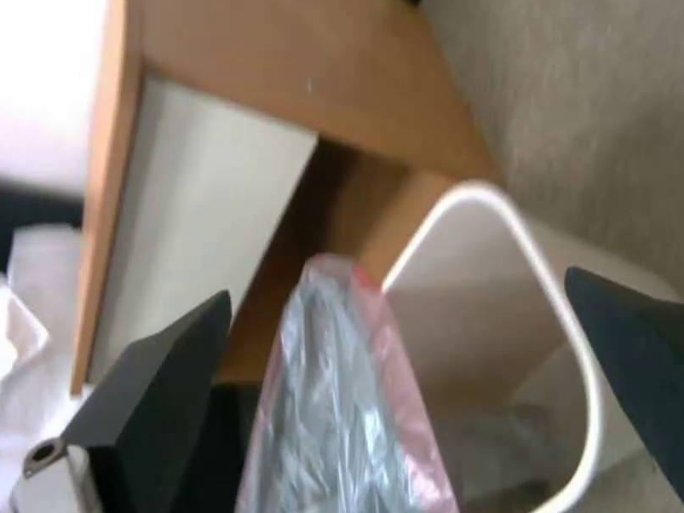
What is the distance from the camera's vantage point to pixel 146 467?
0.274 ft

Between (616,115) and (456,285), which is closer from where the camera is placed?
(456,285)

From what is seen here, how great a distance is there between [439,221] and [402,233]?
0.335m

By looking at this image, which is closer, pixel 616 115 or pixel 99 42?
pixel 616 115

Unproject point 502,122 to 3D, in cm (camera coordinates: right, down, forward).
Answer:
(22.2, -14.0, 55.7)

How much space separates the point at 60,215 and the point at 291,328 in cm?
58.9

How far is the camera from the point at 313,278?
13.29 inches

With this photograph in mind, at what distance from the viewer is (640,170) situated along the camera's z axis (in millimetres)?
415

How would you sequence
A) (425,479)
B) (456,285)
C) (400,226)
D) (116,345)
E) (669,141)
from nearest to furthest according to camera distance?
(425,479), (456,285), (669,141), (116,345), (400,226)

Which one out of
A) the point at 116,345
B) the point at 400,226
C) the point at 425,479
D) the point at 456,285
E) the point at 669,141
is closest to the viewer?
the point at 425,479

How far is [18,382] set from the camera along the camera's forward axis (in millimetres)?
565

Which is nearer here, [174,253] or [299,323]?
[299,323]

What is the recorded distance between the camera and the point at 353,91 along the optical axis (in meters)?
0.434

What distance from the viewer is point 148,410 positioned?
0.281 ft

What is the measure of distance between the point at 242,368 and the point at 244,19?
0.399m

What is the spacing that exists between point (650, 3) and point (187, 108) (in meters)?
0.472

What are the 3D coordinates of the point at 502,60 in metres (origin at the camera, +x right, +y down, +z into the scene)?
(0.226, -0.207, 0.564)

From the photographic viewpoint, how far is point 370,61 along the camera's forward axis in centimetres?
49.7

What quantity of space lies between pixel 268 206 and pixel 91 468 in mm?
360

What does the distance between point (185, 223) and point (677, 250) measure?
48.2cm

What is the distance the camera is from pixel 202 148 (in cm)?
35.4

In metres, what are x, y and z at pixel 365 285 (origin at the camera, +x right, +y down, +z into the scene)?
(0.018, 0.015, 0.295)

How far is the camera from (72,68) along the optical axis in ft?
2.034
